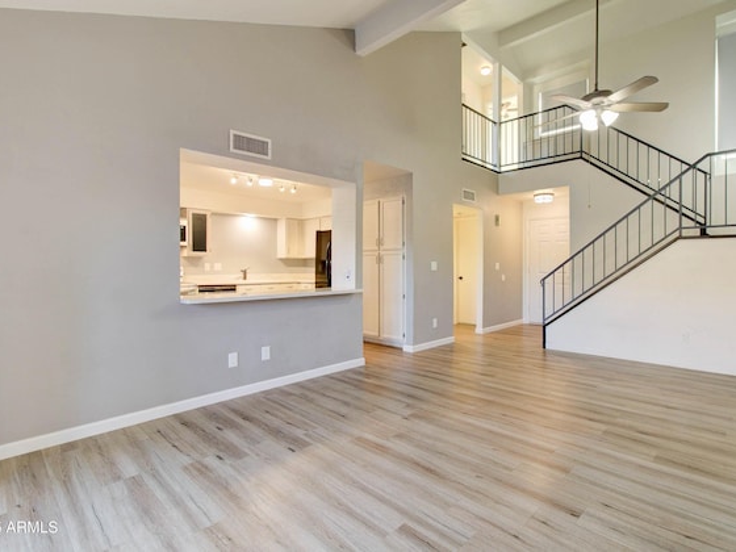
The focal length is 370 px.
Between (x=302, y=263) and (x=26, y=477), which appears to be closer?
(x=26, y=477)

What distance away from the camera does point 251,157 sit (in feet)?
12.0

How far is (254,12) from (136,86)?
4.15 ft

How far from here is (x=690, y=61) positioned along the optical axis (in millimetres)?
5786

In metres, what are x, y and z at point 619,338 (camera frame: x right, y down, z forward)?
(3.44, 0.85, 4.94)

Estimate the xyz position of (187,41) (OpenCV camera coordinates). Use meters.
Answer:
(-1.53, -2.00, 3.28)

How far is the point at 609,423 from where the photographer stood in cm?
288

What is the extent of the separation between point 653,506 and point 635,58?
24.6 ft

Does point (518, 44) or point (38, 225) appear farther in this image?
point (518, 44)

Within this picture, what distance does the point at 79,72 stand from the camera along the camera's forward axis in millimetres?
2808

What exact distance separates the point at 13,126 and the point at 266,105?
1899mm

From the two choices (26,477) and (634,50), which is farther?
(634,50)

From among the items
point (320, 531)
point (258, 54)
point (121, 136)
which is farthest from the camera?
point (258, 54)

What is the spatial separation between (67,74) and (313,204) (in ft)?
16.2

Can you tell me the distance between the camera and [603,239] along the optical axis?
241 inches

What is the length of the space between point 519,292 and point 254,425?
6574 mm

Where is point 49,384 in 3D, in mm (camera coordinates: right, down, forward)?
(-2222, 759, 2741)

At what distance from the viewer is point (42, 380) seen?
2.72 m

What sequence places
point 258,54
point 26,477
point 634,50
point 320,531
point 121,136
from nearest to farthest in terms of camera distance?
point 320,531
point 26,477
point 121,136
point 258,54
point 634,50

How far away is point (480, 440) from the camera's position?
2.64 metres

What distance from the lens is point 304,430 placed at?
2.90 metres

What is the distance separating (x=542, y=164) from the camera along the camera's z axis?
663cm

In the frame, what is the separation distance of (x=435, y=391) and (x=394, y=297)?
84.9 inches
